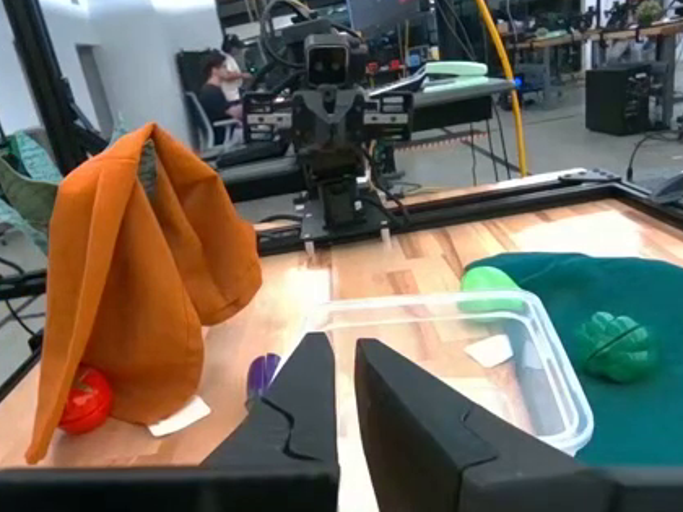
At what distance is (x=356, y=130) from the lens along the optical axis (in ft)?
1.917

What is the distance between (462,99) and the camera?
1040mm

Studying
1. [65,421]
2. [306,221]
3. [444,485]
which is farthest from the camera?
[306,221]

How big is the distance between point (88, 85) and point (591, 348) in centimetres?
495.5

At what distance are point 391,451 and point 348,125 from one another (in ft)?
1.707

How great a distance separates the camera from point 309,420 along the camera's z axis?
0.227 ft

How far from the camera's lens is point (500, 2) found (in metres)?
4.563

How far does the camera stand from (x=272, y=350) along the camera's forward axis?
1.635 ft

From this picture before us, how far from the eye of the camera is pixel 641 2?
13.664ft

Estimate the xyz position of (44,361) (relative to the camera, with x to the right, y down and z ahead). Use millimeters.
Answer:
(-228, 81, 382)

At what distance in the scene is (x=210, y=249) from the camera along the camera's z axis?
1.575 ft

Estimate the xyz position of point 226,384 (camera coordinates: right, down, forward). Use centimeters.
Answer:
(-10.1, 11.2, 45.4)

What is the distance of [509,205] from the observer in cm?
77.2

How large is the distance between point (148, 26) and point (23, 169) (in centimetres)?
470.1

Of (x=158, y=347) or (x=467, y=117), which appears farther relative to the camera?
(x=467, y=117)

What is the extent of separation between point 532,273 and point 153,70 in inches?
187.45

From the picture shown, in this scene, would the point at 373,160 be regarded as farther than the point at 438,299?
Yes

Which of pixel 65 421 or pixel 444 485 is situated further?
pixel 65 421

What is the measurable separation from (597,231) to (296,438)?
2.185ft

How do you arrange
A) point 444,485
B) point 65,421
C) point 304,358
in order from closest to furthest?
point 444,485 → point 304,358 → point 65,421

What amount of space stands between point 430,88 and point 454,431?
3.503ft

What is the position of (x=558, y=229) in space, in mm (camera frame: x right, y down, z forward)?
(263, -31, 681)

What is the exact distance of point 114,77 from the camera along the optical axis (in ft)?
14.899
